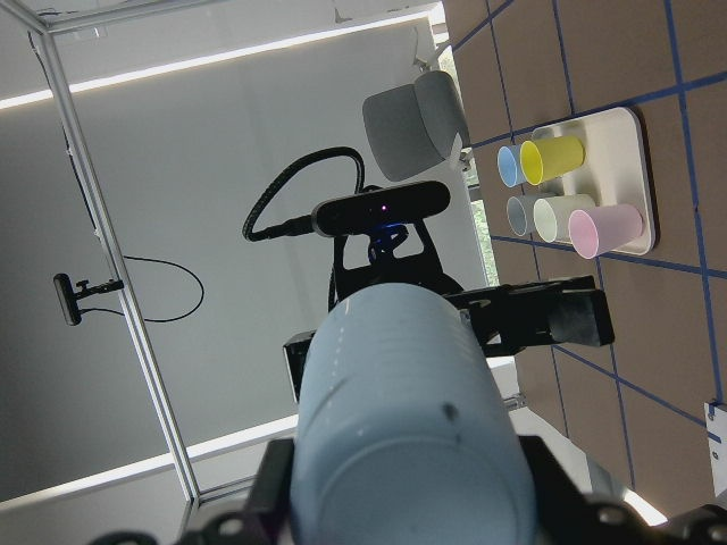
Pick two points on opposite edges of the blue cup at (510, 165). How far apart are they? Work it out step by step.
Real size ≈ 7.3 cm
Edges: (507, 147), (514, 186)
Size in pixels = √((514 - 507)² + (186 - 147)²) = 40 px
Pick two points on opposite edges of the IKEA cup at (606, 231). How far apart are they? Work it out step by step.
Real size ≈ 6.5 cm
Edges: (603, 207), (609, 250)
Size in pixels = √((609 - 603)² + (250 - 207)²) = 43 px
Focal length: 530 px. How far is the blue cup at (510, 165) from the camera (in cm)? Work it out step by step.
Depth = focal length × real size / size in pixels = 530 × 7.3 / 40 = 96.7 cm
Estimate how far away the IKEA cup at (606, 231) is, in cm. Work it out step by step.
Depth = focal length × real size / size in pixels = 530 × 6.5 / 43 = 80.1 cm
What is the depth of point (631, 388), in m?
0.94
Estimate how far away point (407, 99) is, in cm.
230.5
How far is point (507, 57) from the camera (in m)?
1.05
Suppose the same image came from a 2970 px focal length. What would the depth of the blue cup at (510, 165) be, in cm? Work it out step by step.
Depth = focal length × real size / size in pixels = 2970 × 7.3 / 40 = 542.0 cm
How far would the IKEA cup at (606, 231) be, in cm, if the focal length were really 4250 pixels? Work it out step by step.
Depth = focal length × real size / size in pixels = 4250 × 6.5 / 43 = 642.4 cm
